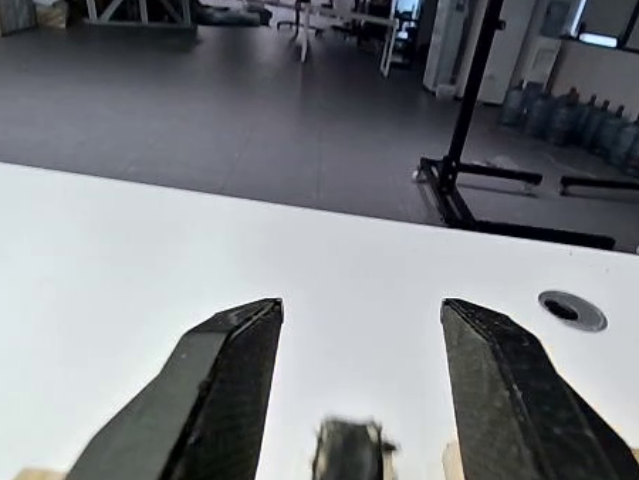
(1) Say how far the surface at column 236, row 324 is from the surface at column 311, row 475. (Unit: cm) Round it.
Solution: 16
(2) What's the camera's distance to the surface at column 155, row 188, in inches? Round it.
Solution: 19
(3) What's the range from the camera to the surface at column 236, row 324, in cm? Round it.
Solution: 8
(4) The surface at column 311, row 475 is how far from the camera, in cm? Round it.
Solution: 21
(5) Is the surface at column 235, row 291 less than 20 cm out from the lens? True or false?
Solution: False.
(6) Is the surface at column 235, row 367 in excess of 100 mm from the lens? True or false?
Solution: False.
